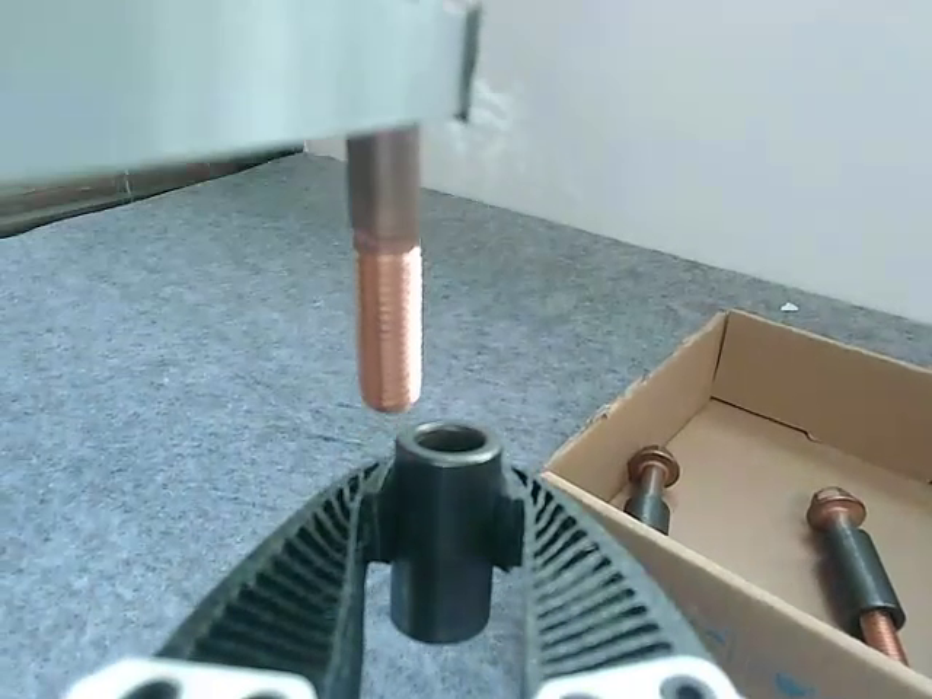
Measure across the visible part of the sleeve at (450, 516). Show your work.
Physical size ≈ 3.9 cm
Edges: (436, 642), (461, 424)
Size in the image = √((461 − 436)² + (642 − 424)²) = 219 px
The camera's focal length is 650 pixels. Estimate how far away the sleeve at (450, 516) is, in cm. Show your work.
Depth = focal length × physical size / size in the image = 650 × 3.9 / 219 = 11.6 cm
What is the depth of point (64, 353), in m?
0.40
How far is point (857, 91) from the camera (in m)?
0.38
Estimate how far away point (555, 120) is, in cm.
51.3
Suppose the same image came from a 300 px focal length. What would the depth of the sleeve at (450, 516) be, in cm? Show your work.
Depth = focal length × physical size / size in the image = 300 × 3.9 / 219 = 5.3 cm
